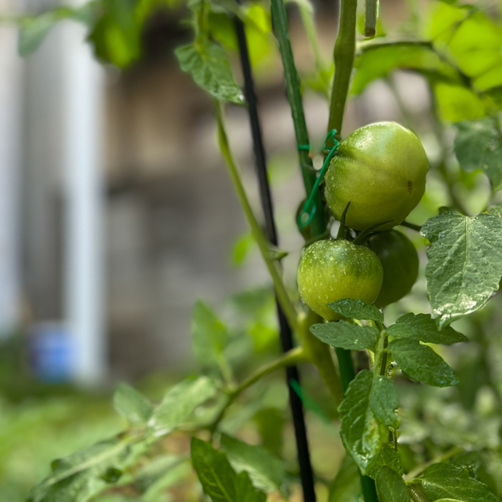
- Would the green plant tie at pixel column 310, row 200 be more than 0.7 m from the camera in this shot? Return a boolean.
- false
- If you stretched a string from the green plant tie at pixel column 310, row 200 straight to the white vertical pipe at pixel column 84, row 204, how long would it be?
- roughly 2.56 m
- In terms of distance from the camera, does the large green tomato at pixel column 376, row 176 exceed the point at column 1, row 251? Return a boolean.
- false
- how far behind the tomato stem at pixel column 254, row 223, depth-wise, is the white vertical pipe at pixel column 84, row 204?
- roughly 2.39 m
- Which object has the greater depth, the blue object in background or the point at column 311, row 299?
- the blue object in background
